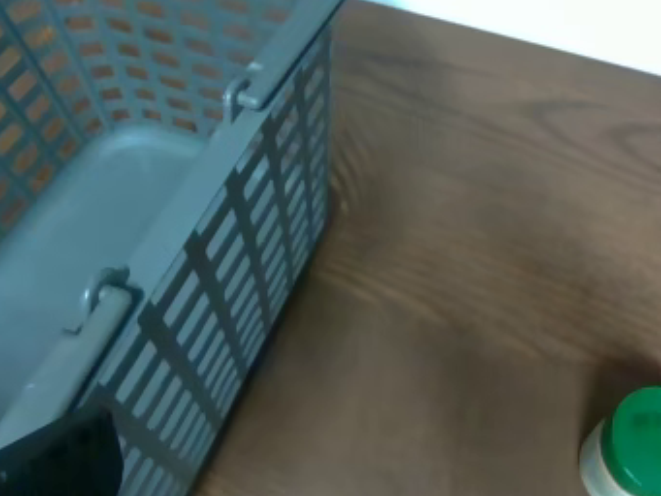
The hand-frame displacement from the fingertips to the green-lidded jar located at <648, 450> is 0.140 meters right, 0.216 meters down and 0.204 meters forward.
